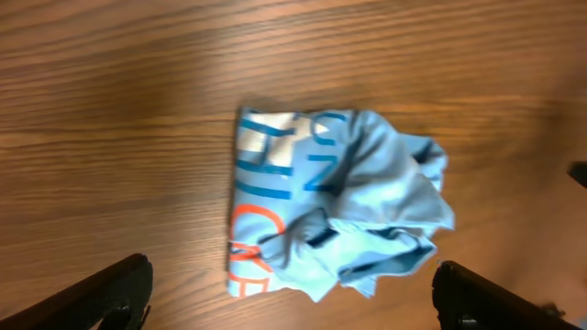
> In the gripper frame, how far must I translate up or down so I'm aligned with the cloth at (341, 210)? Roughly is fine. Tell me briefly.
Shift 7 cm down.
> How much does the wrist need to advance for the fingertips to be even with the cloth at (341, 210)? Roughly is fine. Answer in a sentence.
Ignoring sideways offset, the cloth at (341, 210) is ahead of the fingertips along the approach axis by 14 cm.
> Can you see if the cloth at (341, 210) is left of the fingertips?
no
